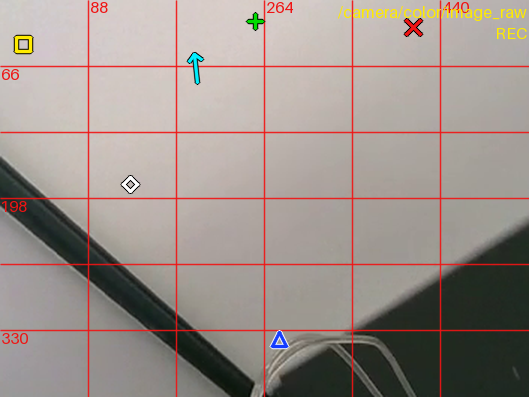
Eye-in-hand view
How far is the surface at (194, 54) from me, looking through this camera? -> The surface at (194, 54) has a depth from the camera of 23.4 in.
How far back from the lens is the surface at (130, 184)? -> Relative to the camera, the surface at (130, 184) sits at a depth of 25.6 in.
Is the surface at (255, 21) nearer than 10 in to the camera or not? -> No.
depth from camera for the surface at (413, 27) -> From the viewpoint of this photo, the surface at (413, 27) is 24.6 in away.
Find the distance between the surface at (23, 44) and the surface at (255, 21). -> The 3D distance between the surface at (23, 44) and the surface at (255, 21) comes to 8.8 in.
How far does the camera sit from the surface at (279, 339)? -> The z-distance from the camera to the surface at (279, 339) is 31.9 in.
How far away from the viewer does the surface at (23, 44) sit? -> The surface at (23, 44) has a depth from the camera of 22.0 in.
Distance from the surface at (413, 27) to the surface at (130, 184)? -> The surface at (413, 27) lies at a distance from the surface at (130, 184) of about 13.5 in.
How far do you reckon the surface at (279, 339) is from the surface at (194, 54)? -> In the real scene, the surface at (279, 339) and the surface at (194, 54) are separated by 16.2 in, point to point.
